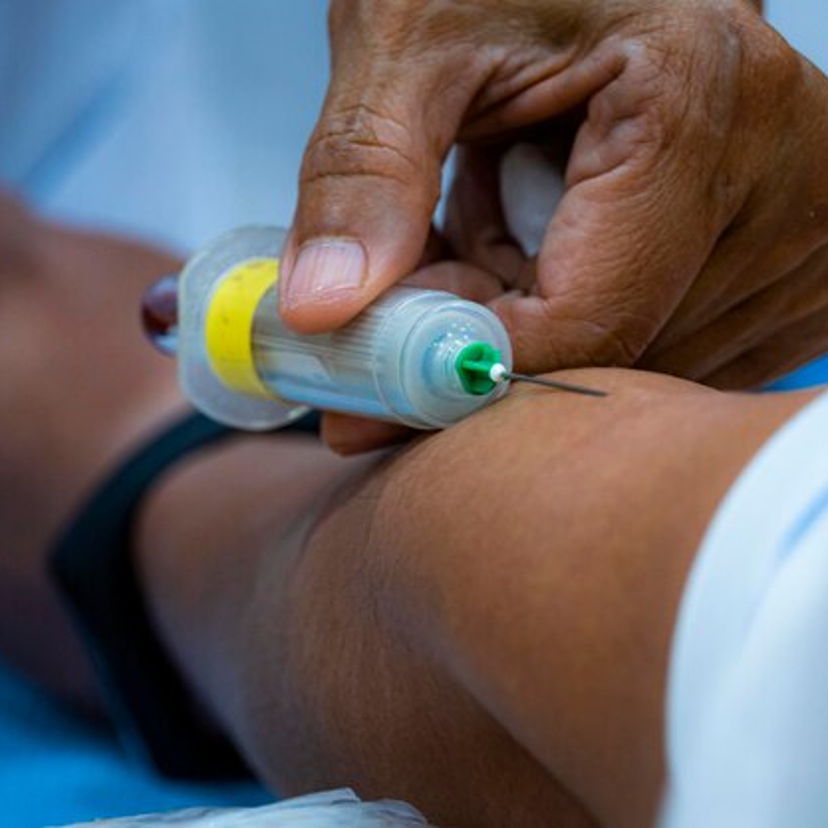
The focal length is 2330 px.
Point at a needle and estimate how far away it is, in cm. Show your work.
Location: (543, 382)
Edge pixels: (491, 372), (604, 394)
Span in pixels = sqrt((604 - 491)^2 + (394 - 372)^2) = 115 px
Real span: about 1.7 cm
Distance = focal length * real span / span in pixels = 2330 * 1.7 / 115 = 34.4 cm
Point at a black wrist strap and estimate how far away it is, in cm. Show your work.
Location: (130, 620)
Edge pixels: (122, 465), (165, 775)
Span in pixels = sqrt((165 - 122)^2 + (775 - 465)^2) = 313 px
Real span: about 6.8 cm
Distance = focal length * real span / span in pixels = 2330 * 6.8 / 313 = 50.6 cm
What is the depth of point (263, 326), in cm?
38.5
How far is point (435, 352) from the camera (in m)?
0.353
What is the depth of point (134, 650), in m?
0.503
